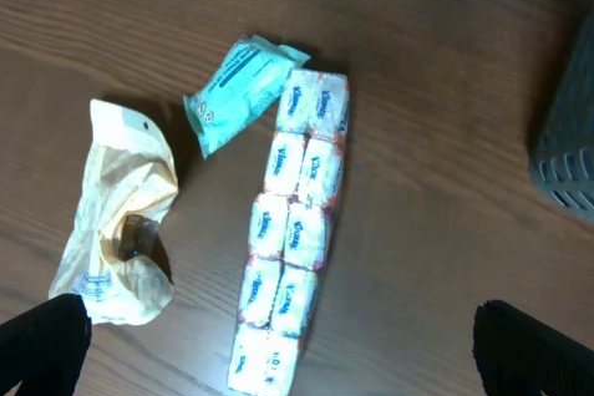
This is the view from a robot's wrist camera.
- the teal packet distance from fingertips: 298 millimeters
